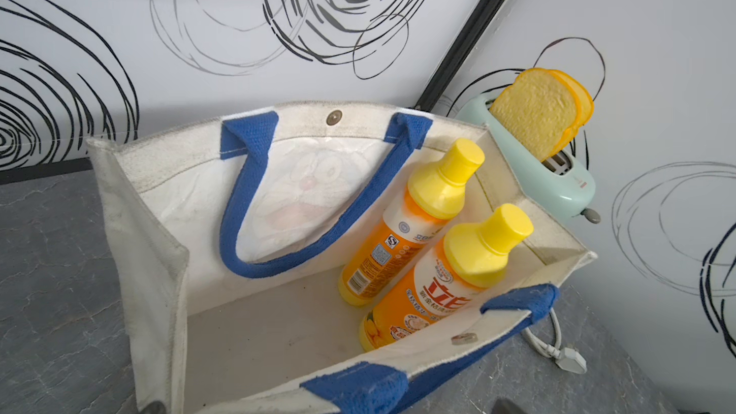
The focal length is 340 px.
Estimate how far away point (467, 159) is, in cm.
26.8
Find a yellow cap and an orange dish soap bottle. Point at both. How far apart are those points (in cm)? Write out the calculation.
Yellow cap: pixel (461, 160), depth ≈ 27.0 cm
Orange dish soap bottle: pixel (418, 213), depth ≈ 30.5 cm
Gap in the image plane ≈ 4.6 cm
Depth gap = 30.5 − 27.0 = 3.5 cm
Total distance = √(gap in the image plane² + depth gap²) = √(4.6² + 3.5²) = 5.8 cm
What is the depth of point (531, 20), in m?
0.617
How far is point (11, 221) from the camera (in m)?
0.353
